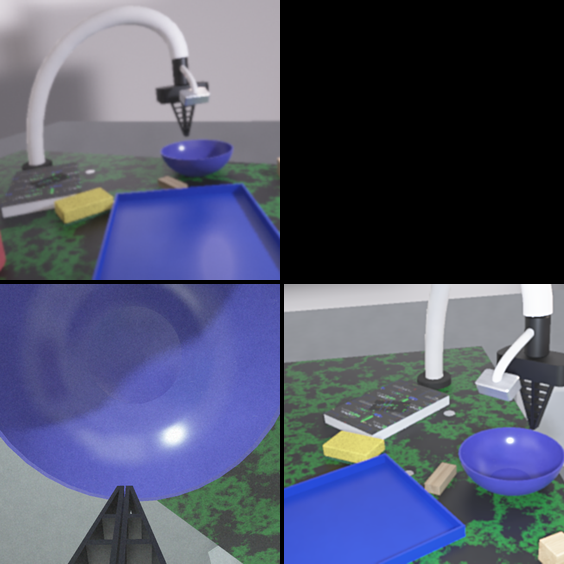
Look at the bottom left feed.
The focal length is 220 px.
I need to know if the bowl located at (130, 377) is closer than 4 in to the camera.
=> Nope.
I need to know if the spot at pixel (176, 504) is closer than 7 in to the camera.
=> Nope.
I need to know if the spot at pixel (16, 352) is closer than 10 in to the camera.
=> Yep.
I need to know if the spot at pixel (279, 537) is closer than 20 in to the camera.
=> Yep.
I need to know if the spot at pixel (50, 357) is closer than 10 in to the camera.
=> Yep.
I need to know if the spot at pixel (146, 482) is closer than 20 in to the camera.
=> Yep.
